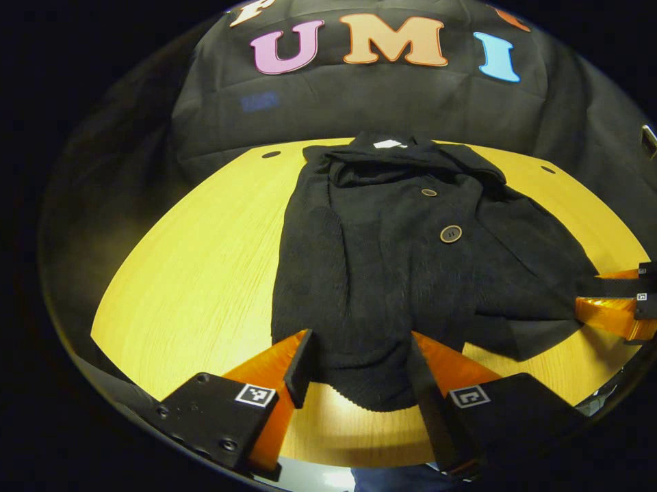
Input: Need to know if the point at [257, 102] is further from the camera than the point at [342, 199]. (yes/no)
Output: Yes.
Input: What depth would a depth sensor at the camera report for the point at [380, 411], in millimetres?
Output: 100
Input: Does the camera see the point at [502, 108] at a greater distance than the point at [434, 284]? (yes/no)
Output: Yes.
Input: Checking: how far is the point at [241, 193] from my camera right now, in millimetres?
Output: 353
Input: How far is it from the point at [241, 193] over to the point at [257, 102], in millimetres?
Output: 572
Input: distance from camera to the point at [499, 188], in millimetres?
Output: 232
